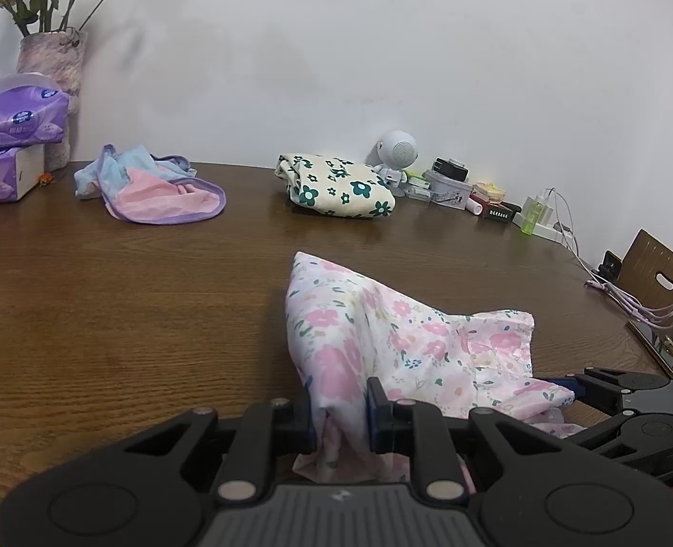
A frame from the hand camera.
What's the distance between the wooden table at x=105, y=302 and the surface at x=222, y=181 in inches? Roughly is fine.
Answer:
13
The surface at x=577, y=155 is how far from the camera in inches? Roughly is fine.
Answer:
36
Report the point-to-point distance between the pink floral garment at x=405, y=340 and the surface at x=577, y=155. In inches, please. Roughly is fine.
Answer:
44
The surface at x=518, y=222: how much farther than the surface at x=222, y=181 in inches? Roughly is fine.
Answer:
13
How far is the surface at x=578, y=166 to the surface at x=582, y=239 in inches? Roughly is fine.
Answer:
14
Quick one: depth of the surface at x=582, y=239 in inches? Roughly is fine.
Answer:
45
For the wooden table at x=105, y=302 and the surface at x=536, y=332, whose distance to the camera is larger?
Answer:
surface at x=536, y=332
